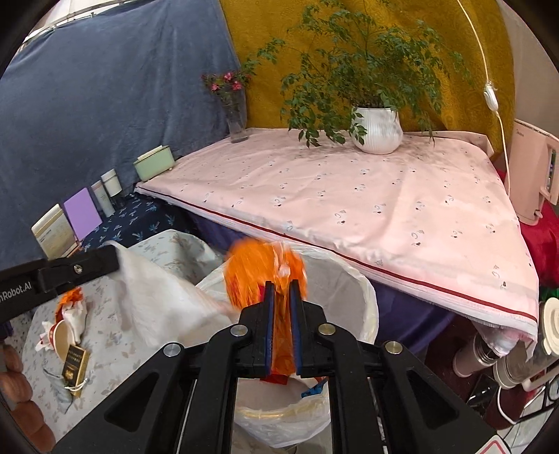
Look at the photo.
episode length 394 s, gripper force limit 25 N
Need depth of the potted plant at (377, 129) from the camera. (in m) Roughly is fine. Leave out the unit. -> 0.48
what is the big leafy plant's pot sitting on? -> The pink-covered table
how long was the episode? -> The episode was 394 s long.
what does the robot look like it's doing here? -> Moving a white cloth-like item at a white tub
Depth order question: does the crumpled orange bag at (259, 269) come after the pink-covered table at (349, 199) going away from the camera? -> No.
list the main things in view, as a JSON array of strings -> ["gripper", "white tub", "crumpled orange item", "white cloth-like item", "leafy plant in white pot", "vase with flowers", "pink tablecloth", "dark blue cloth", "yellow curtain", "pink jug"]
